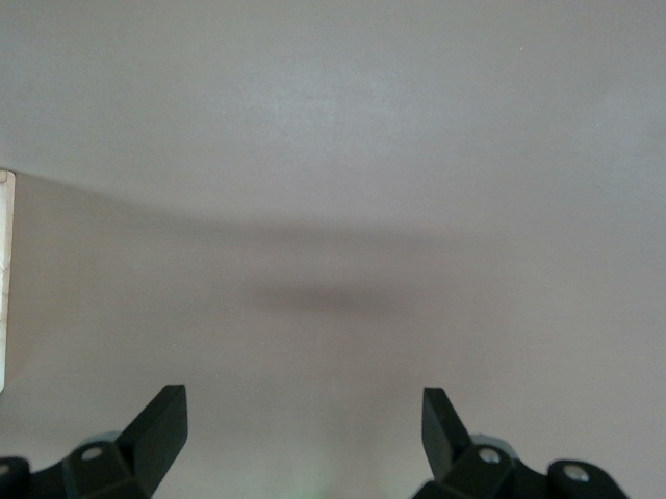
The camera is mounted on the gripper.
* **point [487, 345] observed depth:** 0.60 m
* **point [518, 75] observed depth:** 0.52 m
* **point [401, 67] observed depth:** 0.51 m
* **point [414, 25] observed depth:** 0.51 m
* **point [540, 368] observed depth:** 0.62 m
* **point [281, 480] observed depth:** 0.69 m
